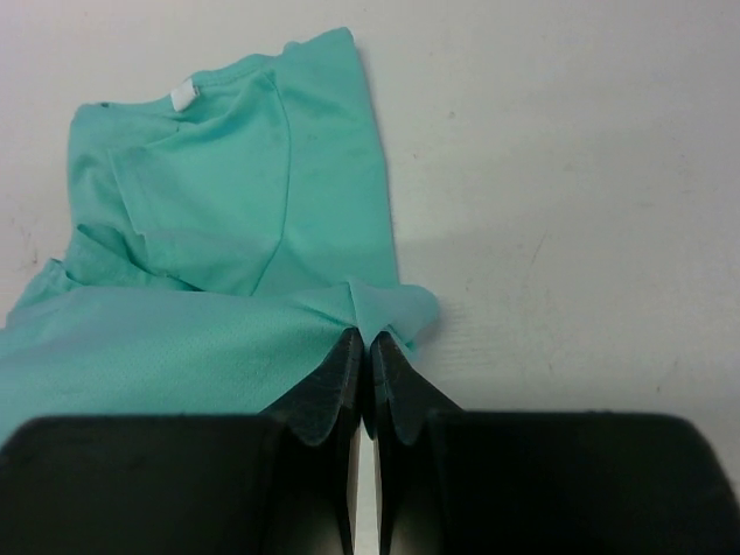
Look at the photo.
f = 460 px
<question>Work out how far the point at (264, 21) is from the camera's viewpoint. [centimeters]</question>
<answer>35.5 cm</answer>
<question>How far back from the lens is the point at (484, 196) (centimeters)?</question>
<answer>29.3 cm</answer>
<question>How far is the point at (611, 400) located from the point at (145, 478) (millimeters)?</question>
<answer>273 mm</answer>
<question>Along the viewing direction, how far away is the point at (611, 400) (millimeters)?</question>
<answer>255 mm</answer>
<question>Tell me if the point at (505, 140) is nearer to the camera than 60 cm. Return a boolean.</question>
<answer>True</answer>
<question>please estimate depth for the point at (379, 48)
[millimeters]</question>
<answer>331 mm</answer>
